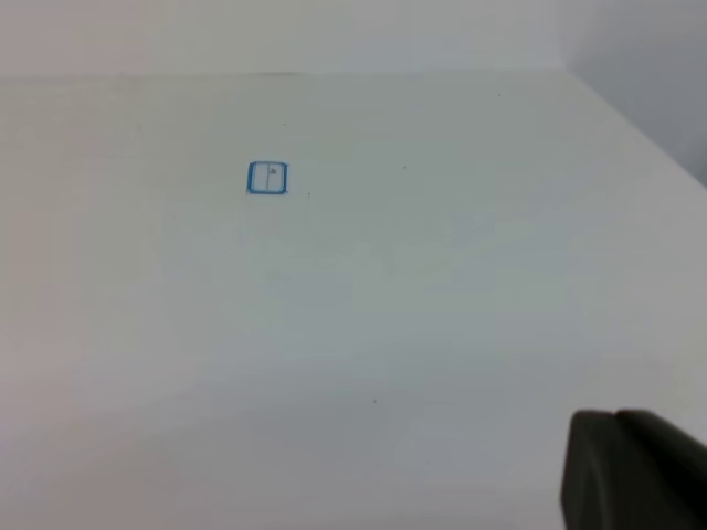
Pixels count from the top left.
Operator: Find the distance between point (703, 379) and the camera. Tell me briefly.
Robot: From the viewpoint of this photo, point (703, 379) is 30.1 centimetres away.
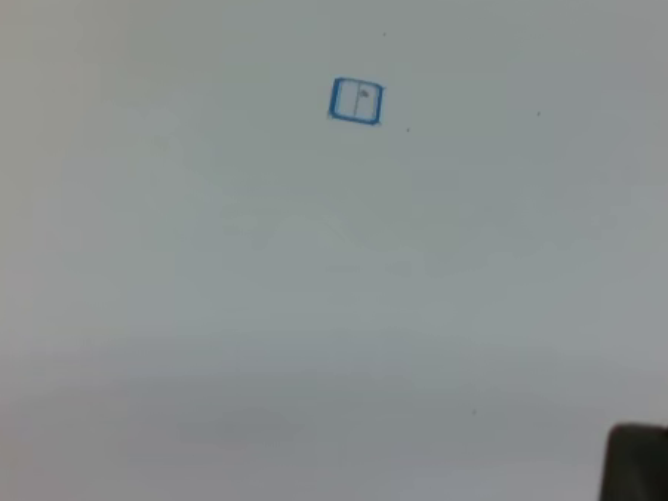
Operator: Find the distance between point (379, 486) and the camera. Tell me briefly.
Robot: From the viewpoint of this photo, point (379, 486) is 25.0 centimetres away.
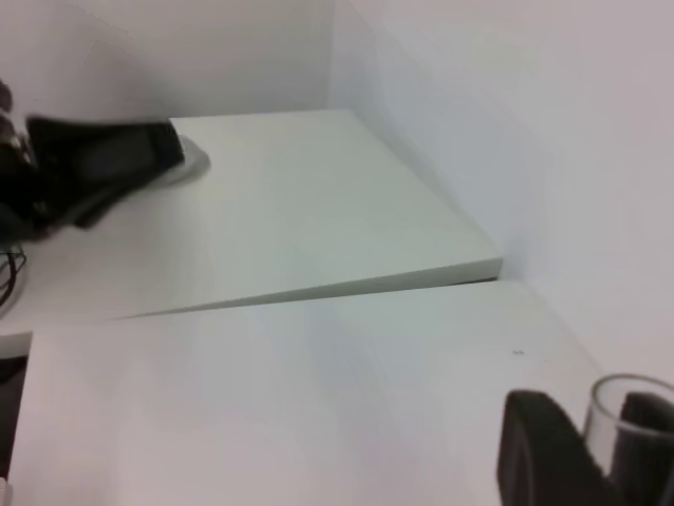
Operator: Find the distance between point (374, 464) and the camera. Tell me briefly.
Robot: From the viewpoint of this photo, point (374, 464) is 60.4 centimetres away.
